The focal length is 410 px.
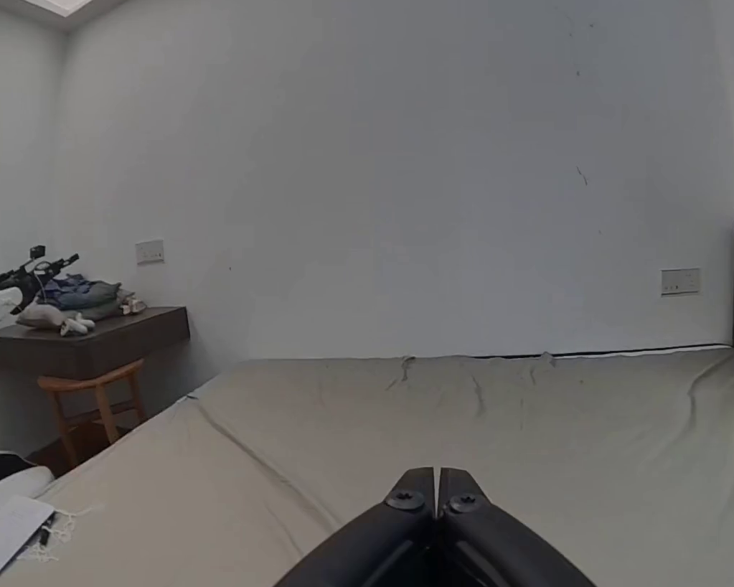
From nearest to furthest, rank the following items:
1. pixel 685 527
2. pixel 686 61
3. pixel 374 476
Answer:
pixel 685 527 → pixel 374 476 → pixel 686 61

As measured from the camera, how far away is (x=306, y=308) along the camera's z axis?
156.7cm

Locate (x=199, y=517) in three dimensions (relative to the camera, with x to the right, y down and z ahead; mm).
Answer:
(-319, 400, 642)

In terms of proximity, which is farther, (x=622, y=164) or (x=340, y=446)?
(x=622, y=164)

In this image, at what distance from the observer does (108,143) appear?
1.705 meters

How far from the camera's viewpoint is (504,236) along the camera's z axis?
53.39 inches

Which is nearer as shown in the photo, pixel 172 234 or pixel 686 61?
pixel 686 61

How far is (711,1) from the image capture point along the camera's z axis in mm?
959

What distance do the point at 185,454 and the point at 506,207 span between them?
1235 millimetres

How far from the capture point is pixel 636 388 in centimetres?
95.6

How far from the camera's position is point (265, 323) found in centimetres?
162.0

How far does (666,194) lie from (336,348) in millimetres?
1382

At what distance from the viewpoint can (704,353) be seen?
110.3cm

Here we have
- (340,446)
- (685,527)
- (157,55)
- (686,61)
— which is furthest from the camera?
(157,55)

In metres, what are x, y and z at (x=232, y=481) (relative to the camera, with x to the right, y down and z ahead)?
(-0.288, 0.380, 0.763)

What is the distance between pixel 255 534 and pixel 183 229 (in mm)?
1381

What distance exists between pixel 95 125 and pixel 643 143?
2.476m

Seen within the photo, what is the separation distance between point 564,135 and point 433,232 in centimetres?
58.8

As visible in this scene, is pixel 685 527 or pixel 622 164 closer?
pixel 685 527

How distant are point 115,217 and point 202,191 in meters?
0.548

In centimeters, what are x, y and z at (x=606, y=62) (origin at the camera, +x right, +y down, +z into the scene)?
(84.6, -86.8, 116.6)

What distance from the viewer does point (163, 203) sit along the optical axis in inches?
65.39

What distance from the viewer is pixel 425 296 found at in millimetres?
1452
